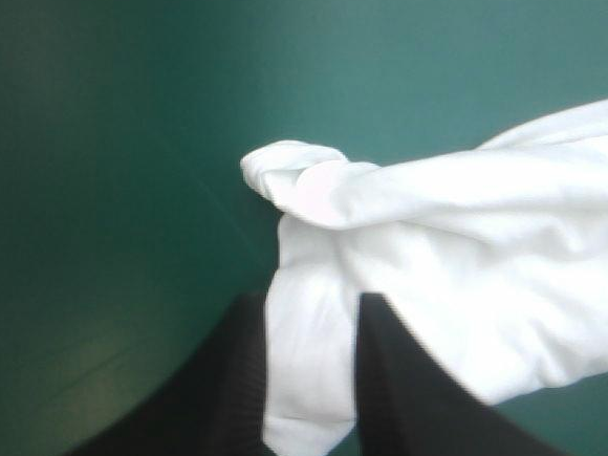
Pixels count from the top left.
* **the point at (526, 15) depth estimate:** 27 cm
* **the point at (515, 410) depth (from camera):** 27 cm
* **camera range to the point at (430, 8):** 27 cm
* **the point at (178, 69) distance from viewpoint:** 28 cm
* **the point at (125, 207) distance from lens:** 28 cm
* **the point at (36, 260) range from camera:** 29 cm
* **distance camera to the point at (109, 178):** 28 cm
